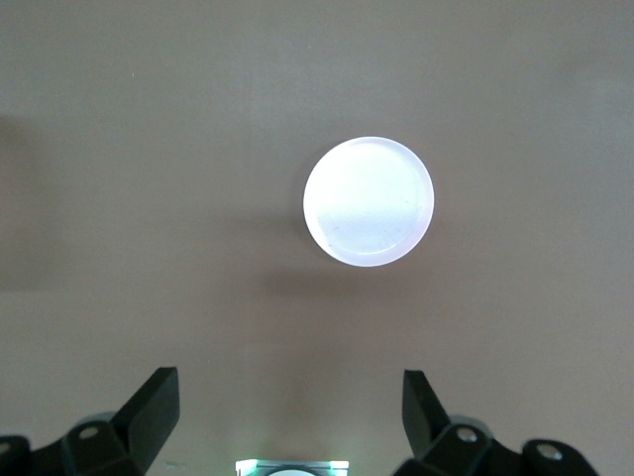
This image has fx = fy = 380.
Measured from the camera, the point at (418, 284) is 590 millimeters away.
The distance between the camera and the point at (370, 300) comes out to 596 millimeters.
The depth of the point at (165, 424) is 139 millimeters.
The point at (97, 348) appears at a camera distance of 607 millimeters.
